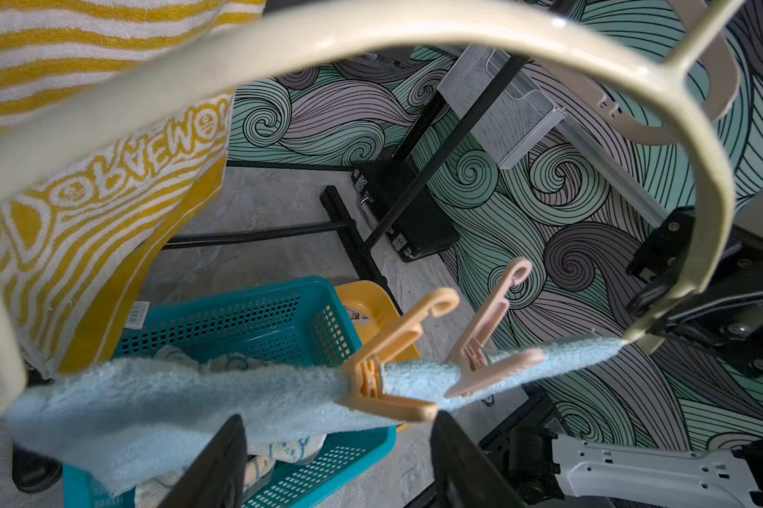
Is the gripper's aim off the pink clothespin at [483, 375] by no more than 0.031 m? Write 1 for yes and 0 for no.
0
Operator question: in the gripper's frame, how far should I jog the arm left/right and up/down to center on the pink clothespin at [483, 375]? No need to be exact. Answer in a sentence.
The alignment correction needed for the pink clothespin at [483, 375] in the gripper's own frame is 7 cm to the right and 3 cm down.
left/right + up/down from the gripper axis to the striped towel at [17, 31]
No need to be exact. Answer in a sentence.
The alignment correction needed for the striped towel at [17, 31] in the tool frame is 14 cm to the left and 10 cm up.
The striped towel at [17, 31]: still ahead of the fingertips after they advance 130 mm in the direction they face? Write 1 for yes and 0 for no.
0
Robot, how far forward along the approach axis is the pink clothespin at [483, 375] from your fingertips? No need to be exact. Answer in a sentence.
The approach-axis offset between the TCP and the pink clothespin at [483, 375] is 4 cm.
